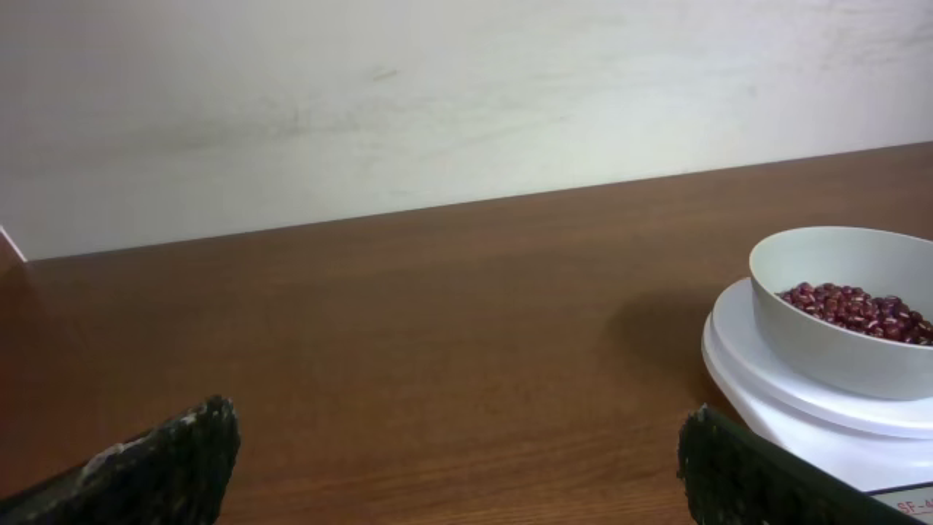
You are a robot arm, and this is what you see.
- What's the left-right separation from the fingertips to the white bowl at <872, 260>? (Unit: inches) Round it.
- Right: 10 in.
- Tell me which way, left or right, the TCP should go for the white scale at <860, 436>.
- Right.
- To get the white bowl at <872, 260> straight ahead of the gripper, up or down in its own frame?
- Down.
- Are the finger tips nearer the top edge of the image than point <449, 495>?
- Yes.
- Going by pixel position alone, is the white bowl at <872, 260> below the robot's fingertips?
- No.
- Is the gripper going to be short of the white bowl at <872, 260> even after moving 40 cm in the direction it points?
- No.
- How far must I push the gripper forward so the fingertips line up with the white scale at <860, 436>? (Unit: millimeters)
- 108 mm.
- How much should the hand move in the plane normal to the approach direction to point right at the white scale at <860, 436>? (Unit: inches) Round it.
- Right: 8 in; down: 5 in.
